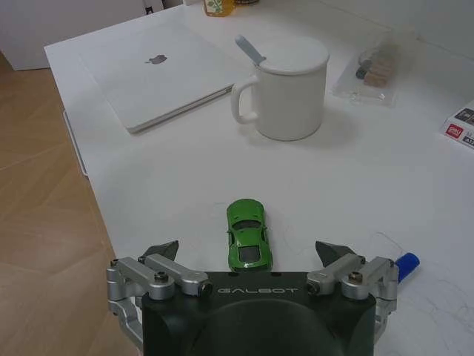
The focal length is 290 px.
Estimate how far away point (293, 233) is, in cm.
28.7
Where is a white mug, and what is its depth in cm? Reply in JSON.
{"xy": [286, 89], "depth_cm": 31.7}
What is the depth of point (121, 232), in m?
0.305
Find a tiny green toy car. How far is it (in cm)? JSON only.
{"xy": [246, 233], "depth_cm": 26.3}
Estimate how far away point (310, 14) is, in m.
0.616
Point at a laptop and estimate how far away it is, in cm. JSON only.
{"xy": [159, 70], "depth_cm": 49.6}
